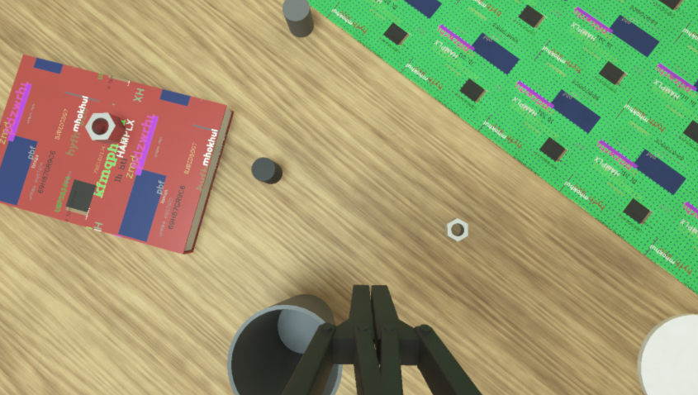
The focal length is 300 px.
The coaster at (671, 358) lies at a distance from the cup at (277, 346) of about 14.4 in.
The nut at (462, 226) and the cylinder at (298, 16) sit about 10.1 in from each other.
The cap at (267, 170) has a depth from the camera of 10.9 in.
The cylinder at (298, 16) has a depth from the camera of 11.2 in.
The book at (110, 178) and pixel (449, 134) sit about 13.4 in from each other.
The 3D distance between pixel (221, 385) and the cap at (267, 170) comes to 8.5 in.
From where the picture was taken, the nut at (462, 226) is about 11.2 in away.
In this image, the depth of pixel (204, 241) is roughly 11.8 in.
